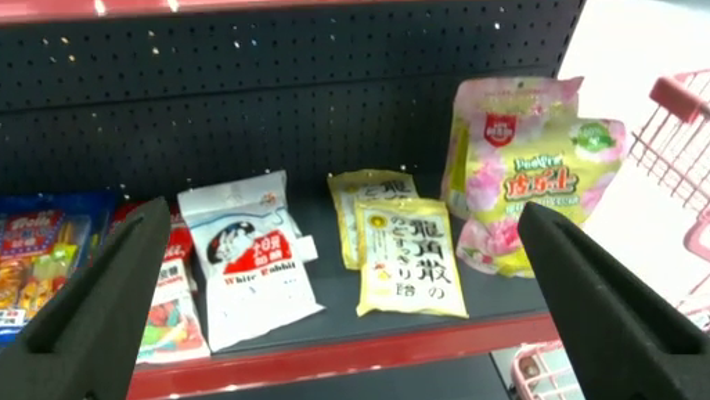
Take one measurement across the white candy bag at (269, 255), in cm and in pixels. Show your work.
Actual size ≈ 13.5 cm
Endpoints: (204, 270), (311, 247)
Size in pixels = √((311 - 204)² + (270 - 247)²) = 109 px
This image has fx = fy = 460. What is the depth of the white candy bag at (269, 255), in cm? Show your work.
Depth = focal length · actual size / size in pixels = 460 · 13.5 / 109 = 57.0 cm
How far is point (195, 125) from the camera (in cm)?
61.5
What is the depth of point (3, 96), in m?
0.550
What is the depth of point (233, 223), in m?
0.581
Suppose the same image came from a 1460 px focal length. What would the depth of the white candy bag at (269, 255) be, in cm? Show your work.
Depth = focal length · actual size / size in pixels = 1460 · 13.5 / 109 = 180.8 cm
